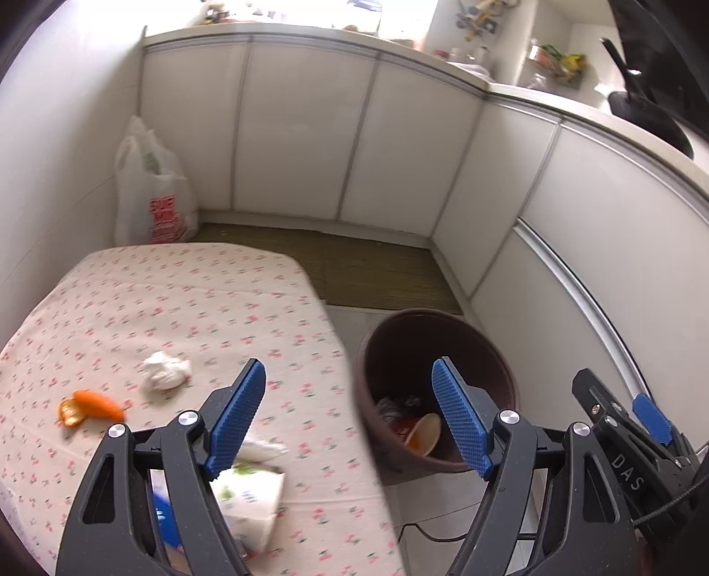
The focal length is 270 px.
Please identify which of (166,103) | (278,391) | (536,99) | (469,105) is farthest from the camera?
(469,105)

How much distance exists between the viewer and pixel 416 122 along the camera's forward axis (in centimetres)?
76.0

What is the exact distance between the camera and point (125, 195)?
0.577 metres

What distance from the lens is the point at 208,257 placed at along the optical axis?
44.4 cm

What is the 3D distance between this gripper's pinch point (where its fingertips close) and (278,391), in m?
0.208

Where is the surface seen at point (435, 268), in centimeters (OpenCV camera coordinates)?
(35.1, -10.3, 107.2)

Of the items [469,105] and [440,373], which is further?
[469,105]

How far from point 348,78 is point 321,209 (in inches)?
19.19

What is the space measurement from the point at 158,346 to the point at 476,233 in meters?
0.872

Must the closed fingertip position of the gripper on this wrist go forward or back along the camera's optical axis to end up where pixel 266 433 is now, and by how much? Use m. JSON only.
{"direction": "forward", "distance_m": 0.130}

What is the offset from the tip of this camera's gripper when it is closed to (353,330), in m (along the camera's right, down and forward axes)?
(0.011, 0.067, 0.616)

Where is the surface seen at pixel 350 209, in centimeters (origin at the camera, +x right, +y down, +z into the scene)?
(0.5, -30.9, 97.8)

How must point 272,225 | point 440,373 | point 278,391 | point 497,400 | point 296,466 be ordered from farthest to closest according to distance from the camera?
point 272,225, point 497,400, point 278,391, point 296,466, point 440,373

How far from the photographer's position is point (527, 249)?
22.60 inches

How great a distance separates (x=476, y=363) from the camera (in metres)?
0.420

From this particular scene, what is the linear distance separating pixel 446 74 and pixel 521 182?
44.1 cm

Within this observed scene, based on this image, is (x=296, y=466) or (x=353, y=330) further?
(x=353, y=330)

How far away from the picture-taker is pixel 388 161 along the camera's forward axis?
0.858 metres

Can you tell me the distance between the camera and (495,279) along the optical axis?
69.7 centimetres

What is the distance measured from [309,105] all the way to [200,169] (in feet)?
1.408

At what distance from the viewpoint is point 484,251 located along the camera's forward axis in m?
0.750

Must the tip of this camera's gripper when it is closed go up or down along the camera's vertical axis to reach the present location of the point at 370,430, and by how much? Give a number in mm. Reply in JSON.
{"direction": "down", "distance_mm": 122}

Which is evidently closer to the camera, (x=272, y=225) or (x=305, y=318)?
(x=305, y=318)

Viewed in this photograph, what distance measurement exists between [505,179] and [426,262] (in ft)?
1.643

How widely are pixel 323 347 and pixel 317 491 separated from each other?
193 mm

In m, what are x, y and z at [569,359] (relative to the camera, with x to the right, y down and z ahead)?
(0.459, 0.138, 0.421)

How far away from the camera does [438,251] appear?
1090mm
